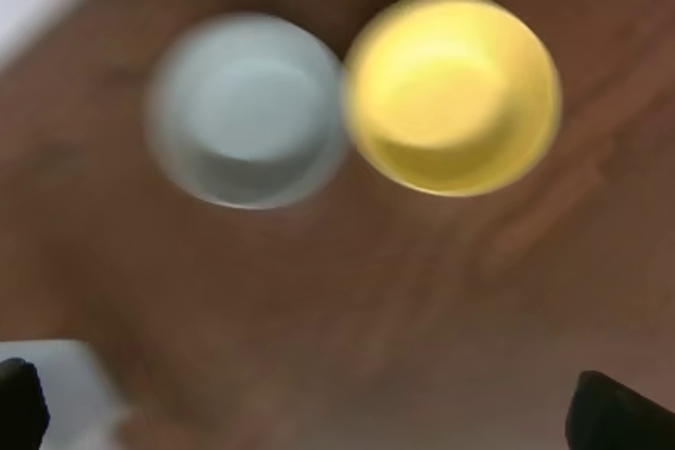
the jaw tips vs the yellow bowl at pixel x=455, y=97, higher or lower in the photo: lower
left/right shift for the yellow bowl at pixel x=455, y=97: 10 cm right
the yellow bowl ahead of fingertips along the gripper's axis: 28 cm
